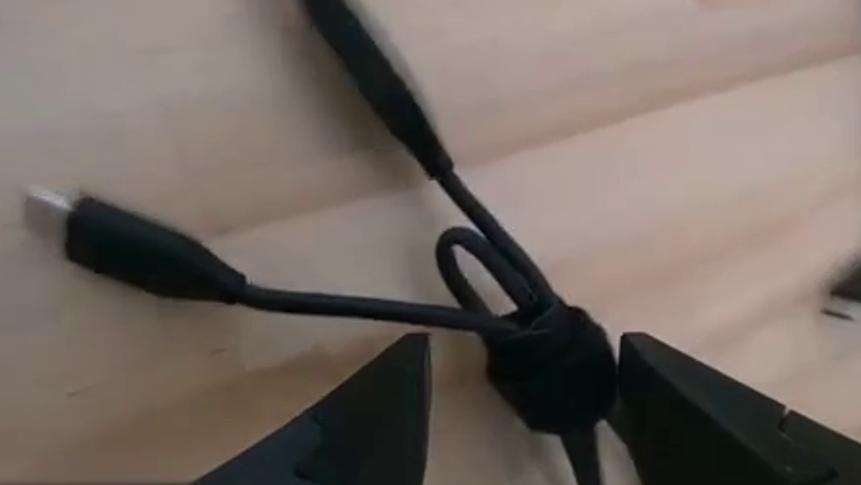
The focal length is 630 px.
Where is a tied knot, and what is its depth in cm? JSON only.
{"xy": [551, 363], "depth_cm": 11.0}
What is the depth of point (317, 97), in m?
0.113
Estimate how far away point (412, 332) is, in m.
0.116
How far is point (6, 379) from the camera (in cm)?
9.0
